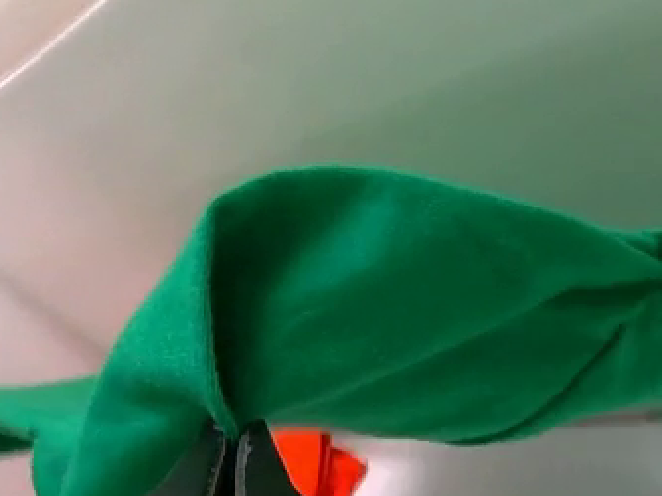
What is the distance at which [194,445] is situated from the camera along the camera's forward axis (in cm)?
12.2

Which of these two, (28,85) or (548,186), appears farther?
(28,85)

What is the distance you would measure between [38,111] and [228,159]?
0.586 feet

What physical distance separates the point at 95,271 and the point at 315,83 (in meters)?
0.44

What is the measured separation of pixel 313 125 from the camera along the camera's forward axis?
22.24 inches

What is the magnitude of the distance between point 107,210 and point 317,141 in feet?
0.90

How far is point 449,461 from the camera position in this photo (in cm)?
80.1

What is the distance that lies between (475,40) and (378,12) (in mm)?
58

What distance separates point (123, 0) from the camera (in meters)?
0.54

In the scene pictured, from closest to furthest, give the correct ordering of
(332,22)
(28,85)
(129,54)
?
(332,22)
(129,54)
(28,85)

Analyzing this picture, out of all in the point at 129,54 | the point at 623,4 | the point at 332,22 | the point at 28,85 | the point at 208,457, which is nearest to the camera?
the point at 208,457

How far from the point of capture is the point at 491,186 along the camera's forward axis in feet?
1.82

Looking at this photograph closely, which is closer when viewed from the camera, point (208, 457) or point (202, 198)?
point (208, 457)

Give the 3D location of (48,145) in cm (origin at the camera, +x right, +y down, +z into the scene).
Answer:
(-25.6, -9.3, 69.7)

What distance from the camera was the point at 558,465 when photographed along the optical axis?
718 millimetres

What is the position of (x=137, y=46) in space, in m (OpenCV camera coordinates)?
(-0.139, -0.143, 0.565)

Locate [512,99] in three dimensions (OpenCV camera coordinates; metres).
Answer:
(0.109, -0.088, 0.490)

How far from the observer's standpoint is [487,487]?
750 millimetres

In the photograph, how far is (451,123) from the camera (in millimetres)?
521

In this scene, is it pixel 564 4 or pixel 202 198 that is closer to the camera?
pixel 564 4

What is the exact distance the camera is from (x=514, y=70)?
473 millimetres

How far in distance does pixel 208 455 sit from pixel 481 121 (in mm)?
426

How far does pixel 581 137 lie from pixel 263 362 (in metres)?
0.39
